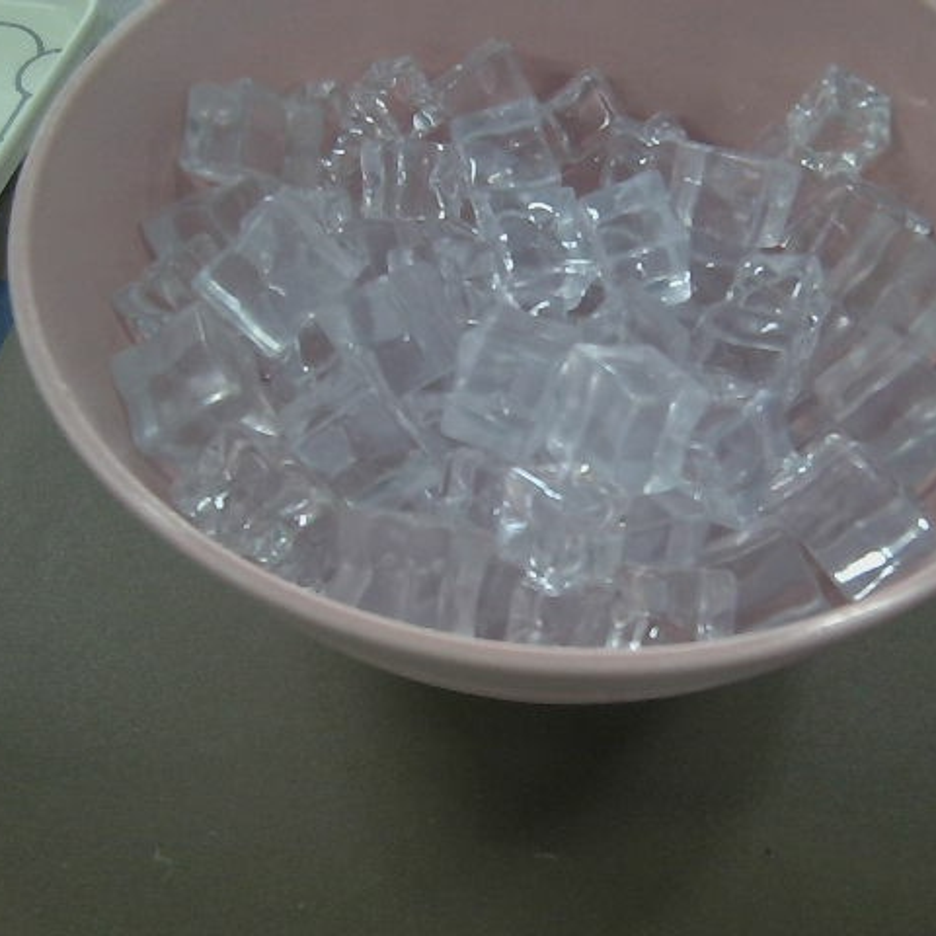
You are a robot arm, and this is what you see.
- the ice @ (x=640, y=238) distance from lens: 21.3 cm
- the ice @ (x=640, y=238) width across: 2.2 cm
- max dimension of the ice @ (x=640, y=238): 3.2 cm
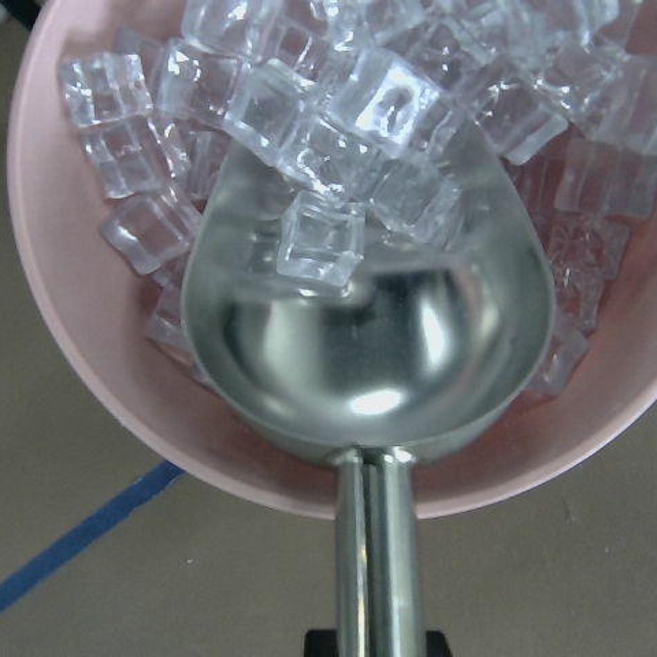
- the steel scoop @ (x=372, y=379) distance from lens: 15.9 cm
